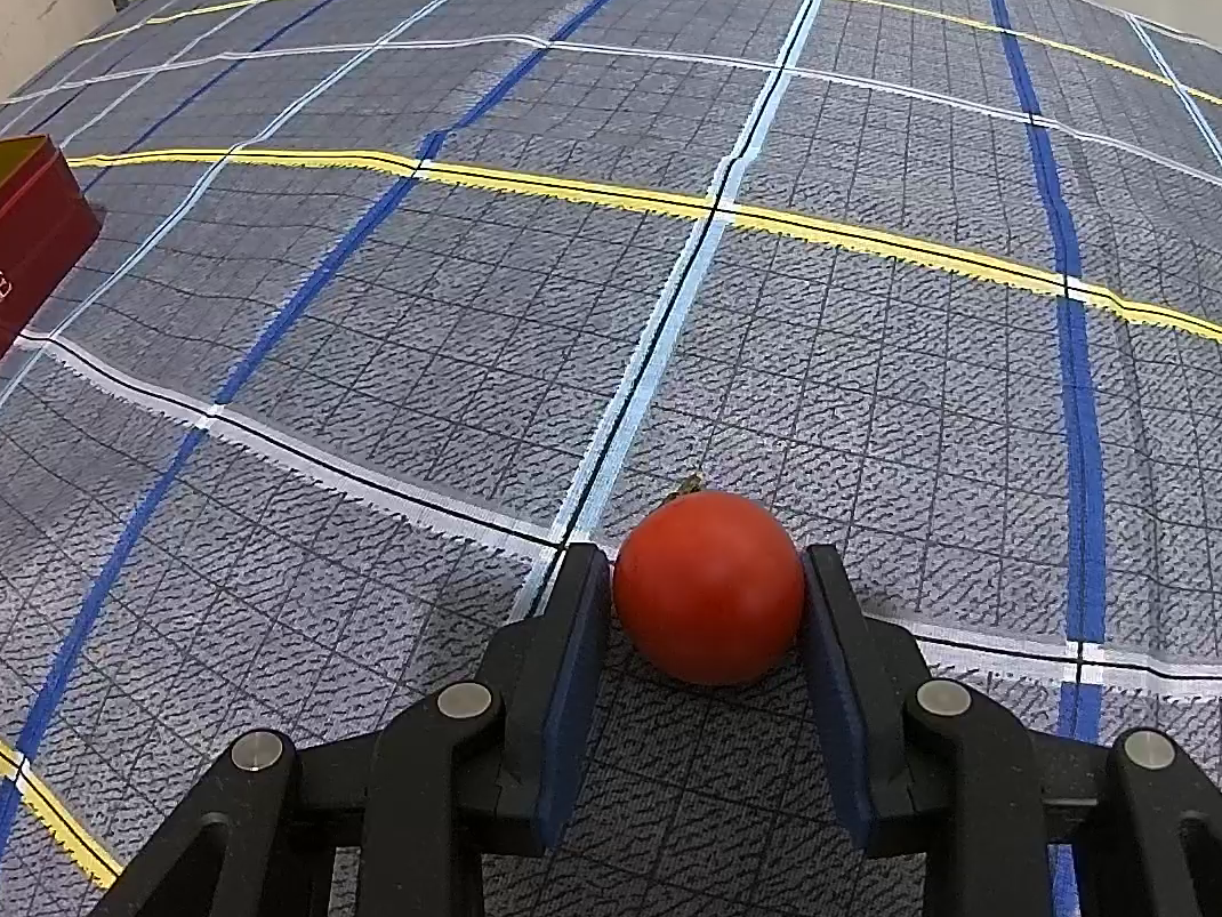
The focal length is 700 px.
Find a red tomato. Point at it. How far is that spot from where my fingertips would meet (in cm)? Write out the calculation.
Where the fingertips would meet: at (705, 582), depth ≈ 12.9 cm
Red tomato: at (706, 573), depth ≈ 10.1 cm
Ahead = object depth - fingertip depth = 10.1 - 12.9 = -2.8 cm
Right of the fingertips ≈ 0.0 cm
Down from the fingertips ≈ -0.9 cm
Straight-line distance = √(ahead² + right² + down²) = √((-2.8)² + 0.0² + (-0.9)²) = 2.9 cm
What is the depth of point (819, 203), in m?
0.20
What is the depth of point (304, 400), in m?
0.15
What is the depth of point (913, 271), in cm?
18.3
